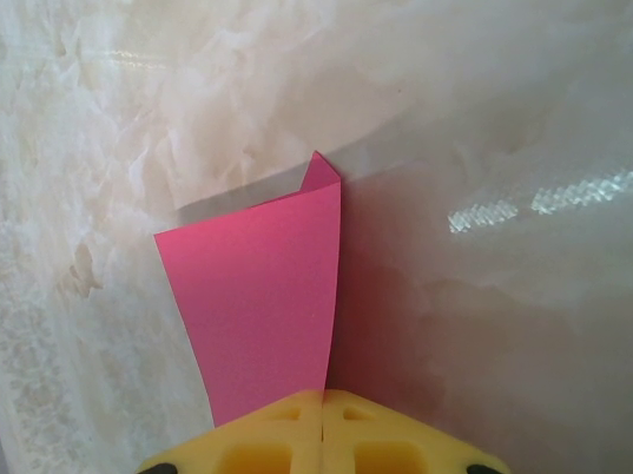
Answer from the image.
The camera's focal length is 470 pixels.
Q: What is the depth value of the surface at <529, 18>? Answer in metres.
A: 0.075 metres.
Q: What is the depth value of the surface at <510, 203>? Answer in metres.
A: 0.082 metres.
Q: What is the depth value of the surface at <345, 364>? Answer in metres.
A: 0.119 metres.
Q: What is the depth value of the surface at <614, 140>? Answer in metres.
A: 0.070 metres.
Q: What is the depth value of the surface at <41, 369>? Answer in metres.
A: 0.359 metres.
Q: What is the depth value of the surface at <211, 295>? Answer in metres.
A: 0.156 metres.
